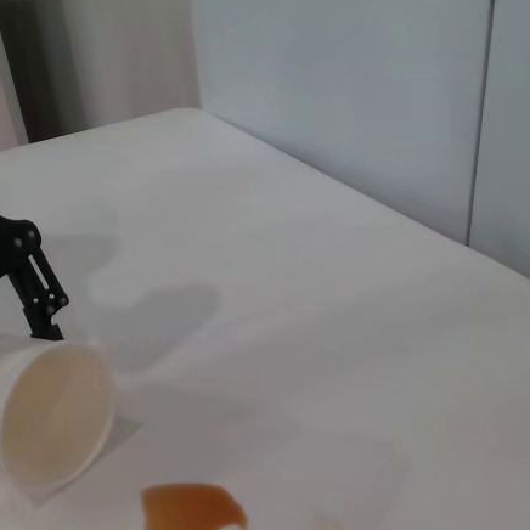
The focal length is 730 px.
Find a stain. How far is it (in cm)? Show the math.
Location: (190, 508)
Opposite edges: (144, 506), (240, 506)
Span in the image = 240 - 144 = 96 px
Actual span ≈ 4.8 cm
Distance = focal length * actual span / span in the image = 730 * 4.8 / 96 = 36.5 cm
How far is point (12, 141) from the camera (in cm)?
193.9
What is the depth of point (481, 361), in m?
0.463
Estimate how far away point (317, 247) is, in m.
0.600
